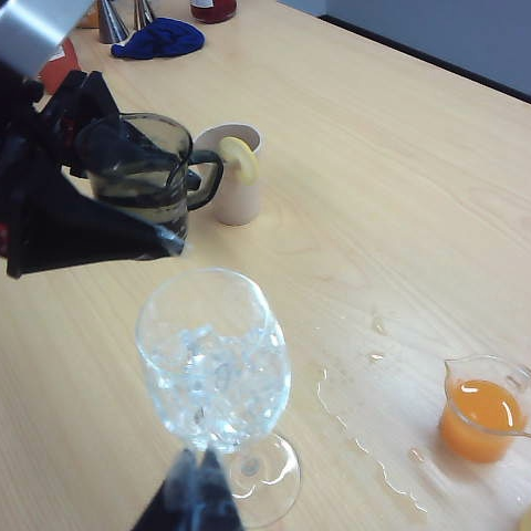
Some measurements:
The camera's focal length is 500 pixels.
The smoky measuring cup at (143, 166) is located 0.180 metres from the end effector's fingertips.
